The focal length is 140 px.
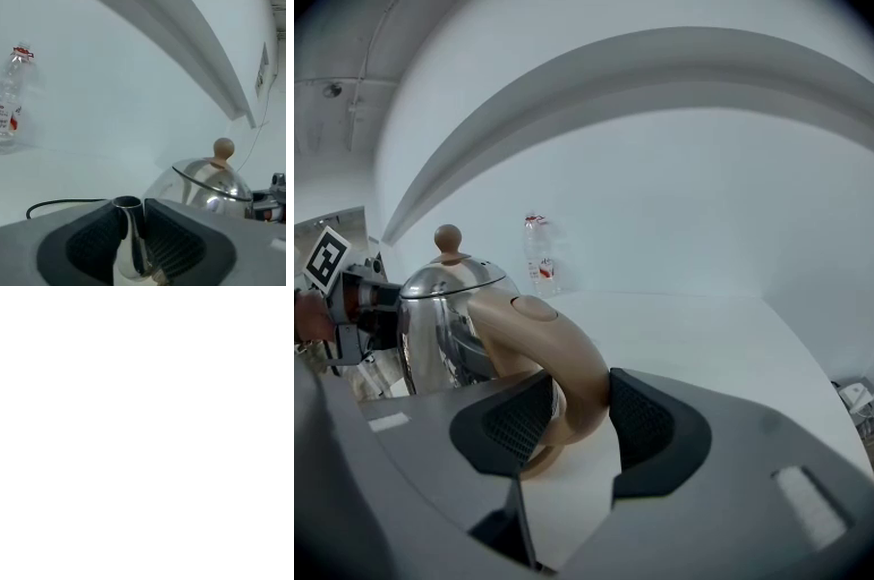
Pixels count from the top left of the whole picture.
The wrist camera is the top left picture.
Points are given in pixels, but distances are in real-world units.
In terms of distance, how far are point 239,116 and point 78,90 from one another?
60.83 inches

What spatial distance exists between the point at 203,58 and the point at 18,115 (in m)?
0.928

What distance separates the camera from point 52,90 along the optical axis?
1.294ft

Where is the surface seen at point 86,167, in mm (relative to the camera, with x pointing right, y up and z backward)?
(-202, -88, -495)

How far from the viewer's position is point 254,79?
3.468ft

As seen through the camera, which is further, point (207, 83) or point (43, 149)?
point (207, 83)

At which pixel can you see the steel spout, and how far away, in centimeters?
(126, 218), 9.9 centimeters

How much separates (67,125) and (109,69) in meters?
0.255

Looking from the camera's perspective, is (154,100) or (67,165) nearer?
(67,165)

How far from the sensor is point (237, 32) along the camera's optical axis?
642 mm

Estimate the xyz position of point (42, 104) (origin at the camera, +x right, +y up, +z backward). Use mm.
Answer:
(-321, 120, -391)

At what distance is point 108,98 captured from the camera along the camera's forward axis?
526 millimetres

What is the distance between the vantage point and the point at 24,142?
399 millimetres

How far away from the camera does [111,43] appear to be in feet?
1.451

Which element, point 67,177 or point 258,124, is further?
point 258,124

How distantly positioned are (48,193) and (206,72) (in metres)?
1.020

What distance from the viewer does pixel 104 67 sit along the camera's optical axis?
0.466 metres

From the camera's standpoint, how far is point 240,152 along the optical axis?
1.706 meters
